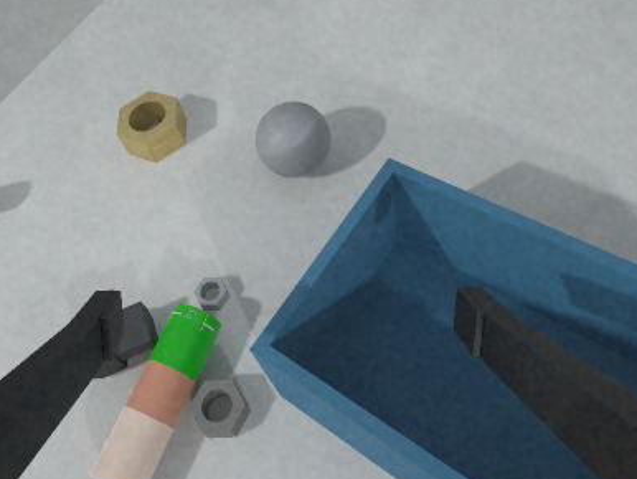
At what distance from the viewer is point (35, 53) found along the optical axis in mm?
1418

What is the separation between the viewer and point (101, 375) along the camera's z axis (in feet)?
0.783

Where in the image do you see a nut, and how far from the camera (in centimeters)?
[207, 288], 25.7 centimeters

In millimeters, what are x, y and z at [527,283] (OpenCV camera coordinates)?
(74, 15, 221)

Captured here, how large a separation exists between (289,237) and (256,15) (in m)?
0.158

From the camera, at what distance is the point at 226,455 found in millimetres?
225

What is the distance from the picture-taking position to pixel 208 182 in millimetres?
289

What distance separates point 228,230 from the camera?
10.78 inches

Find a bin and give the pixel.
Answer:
(461,410)

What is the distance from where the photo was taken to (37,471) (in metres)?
0.230

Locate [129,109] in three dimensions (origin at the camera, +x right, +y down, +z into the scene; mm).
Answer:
(-100, -69, 298)

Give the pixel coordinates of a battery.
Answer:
[157, 402]

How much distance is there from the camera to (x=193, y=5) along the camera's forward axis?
14.14 inches

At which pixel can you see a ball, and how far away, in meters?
(292, 139), 0.255 meters

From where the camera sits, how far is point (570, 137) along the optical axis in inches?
10.84

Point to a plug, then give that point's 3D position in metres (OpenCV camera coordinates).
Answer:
(132, 341), at (-0.076, 0.041, 0.235)
